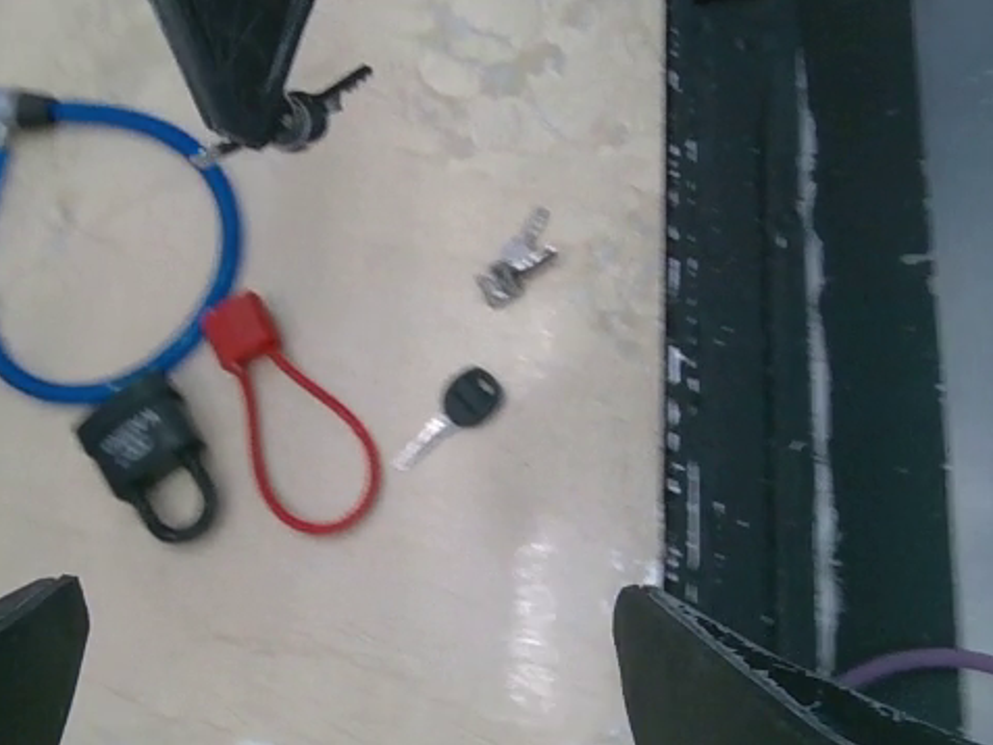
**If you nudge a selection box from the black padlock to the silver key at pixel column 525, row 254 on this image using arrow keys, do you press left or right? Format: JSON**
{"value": "right"}

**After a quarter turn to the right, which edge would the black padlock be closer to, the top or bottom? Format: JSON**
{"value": "top"}

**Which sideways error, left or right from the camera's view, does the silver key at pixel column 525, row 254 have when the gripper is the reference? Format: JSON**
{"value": "right"}

